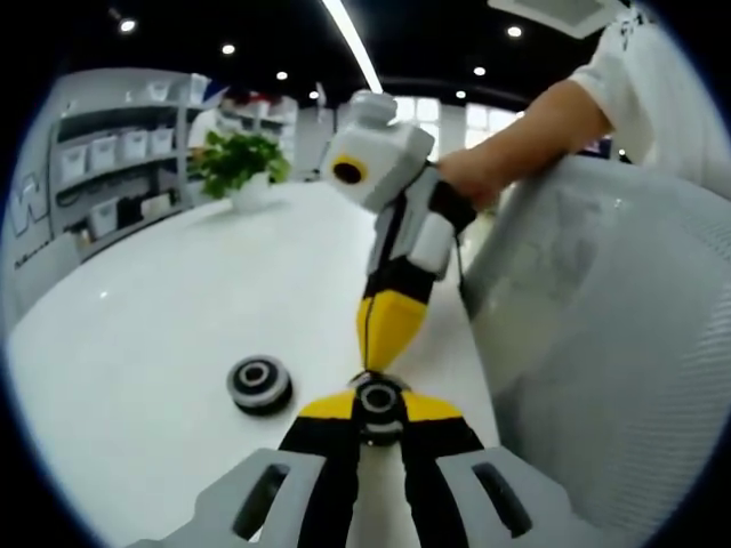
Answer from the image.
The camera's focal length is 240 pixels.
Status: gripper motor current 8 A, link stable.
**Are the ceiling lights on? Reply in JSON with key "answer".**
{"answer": "yes"}

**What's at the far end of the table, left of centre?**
A leafy green potted plant

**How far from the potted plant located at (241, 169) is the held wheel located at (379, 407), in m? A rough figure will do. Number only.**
0.8

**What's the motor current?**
The gripper motor current is 8 A.

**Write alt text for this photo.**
Two yellow-tipped grippers meet at a small round part above a white table in a bright room.

